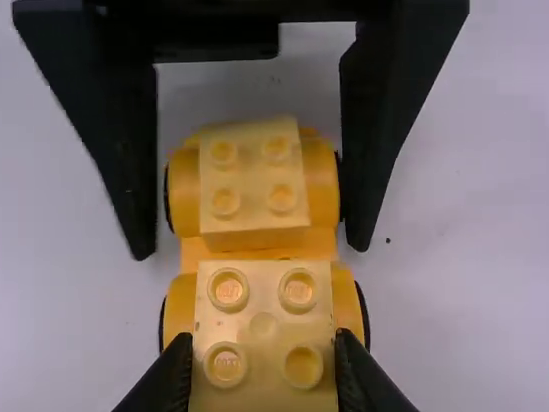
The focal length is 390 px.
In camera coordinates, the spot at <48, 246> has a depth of 150 millimetres.
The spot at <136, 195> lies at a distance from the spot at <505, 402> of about 134 millimetres.
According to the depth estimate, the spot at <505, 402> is 127 millimetres from the camera.
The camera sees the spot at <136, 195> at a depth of 118 millimetres.
